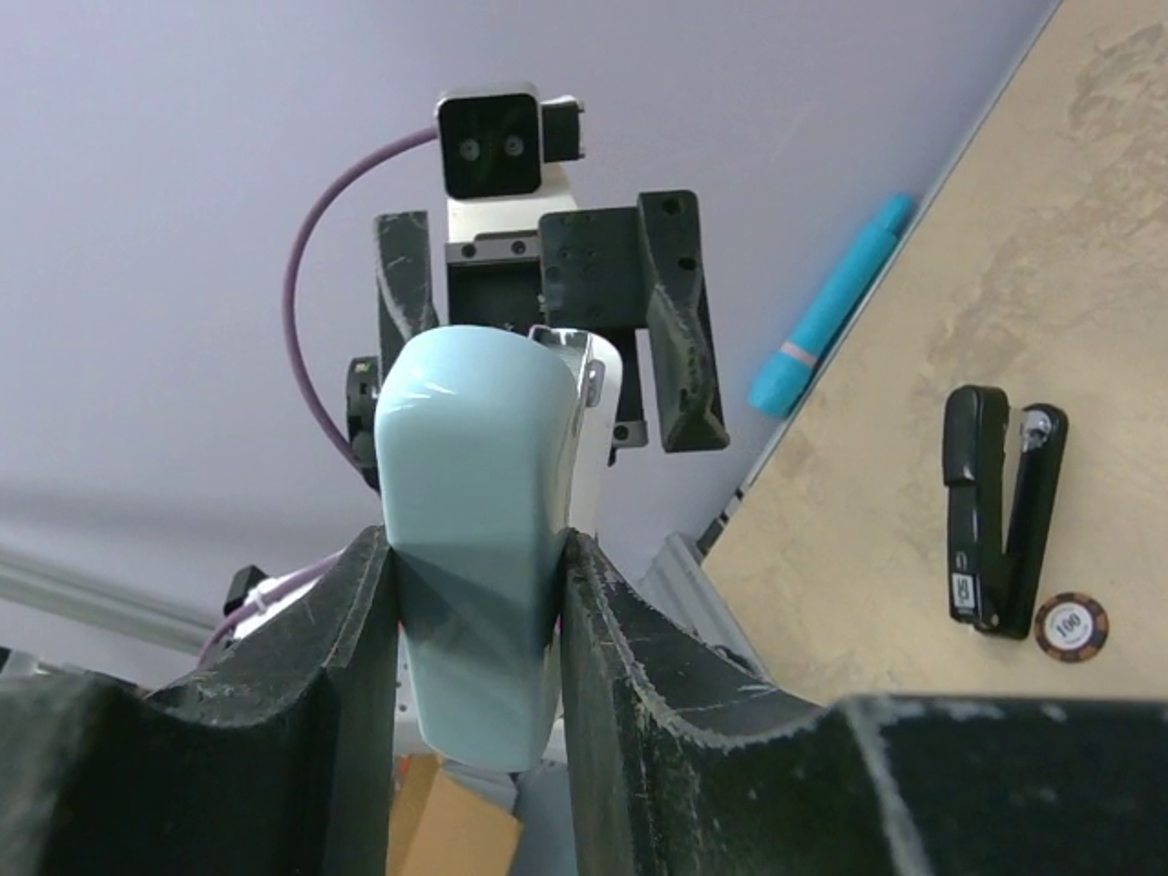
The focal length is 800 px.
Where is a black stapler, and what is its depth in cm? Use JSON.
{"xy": [993, 573], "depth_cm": 46.9}
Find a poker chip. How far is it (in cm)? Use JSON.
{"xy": [1074, 619], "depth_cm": 44.3}
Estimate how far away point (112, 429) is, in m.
0.757
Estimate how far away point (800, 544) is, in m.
0.681
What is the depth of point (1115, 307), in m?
0.490
